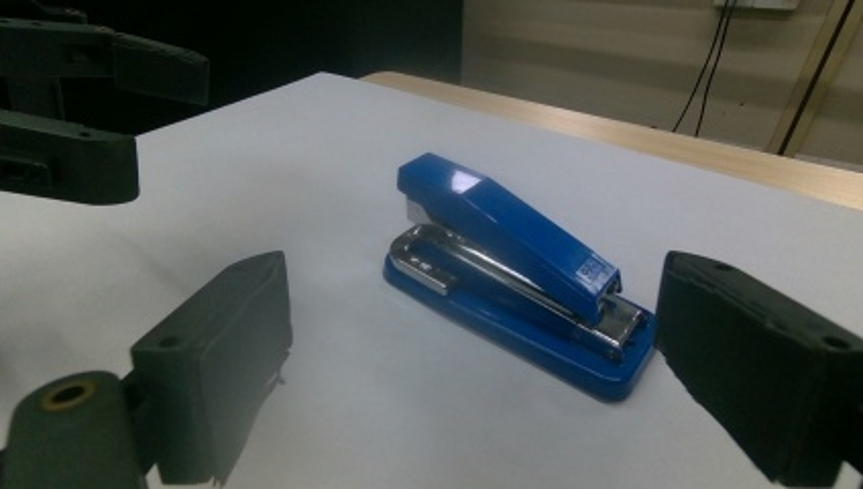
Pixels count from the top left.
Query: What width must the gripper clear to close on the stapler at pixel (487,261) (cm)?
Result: It measures about 5.8 cm.
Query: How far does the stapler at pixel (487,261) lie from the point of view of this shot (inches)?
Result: 8.1 in.
